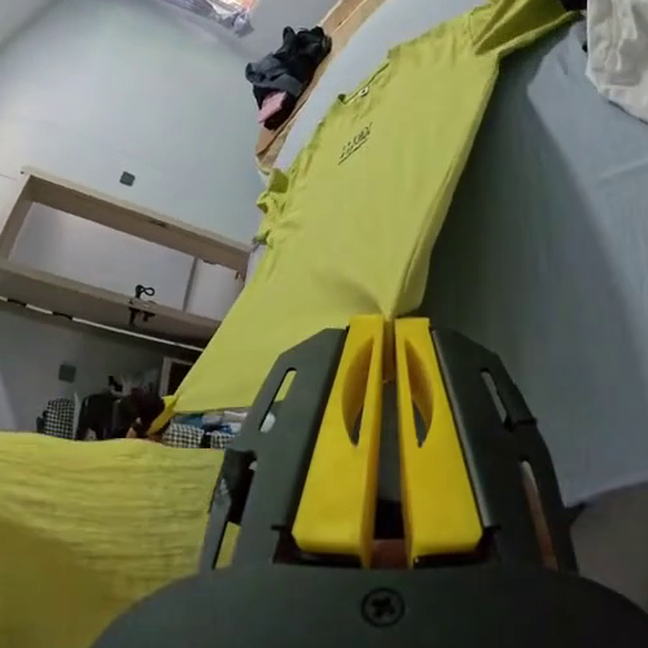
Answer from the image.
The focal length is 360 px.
how far away is the wooden shelf seen at (x=91, y=272) from the camera in this shot
I need it in m. Reply in plain English.
=> The wooden shelf seen at (x=91, y=272) is at a depth of 2.540 m.
How far back is the point at (x=230, y=209) relative to the point at (x=65, y=341), as seen by the camera, in m? Reply in plain English.
=> The depth gap between the point at (x=65, y=341) and the farther point at (x=230, y=209) is 0.940 m.
Compute the depth of the point at (x=338, y=476) in camera coordinates. I need it in m. Reply in plain English.
=> By my estimate, the point at (x=338, y=476) is 0.070 m from the camera.
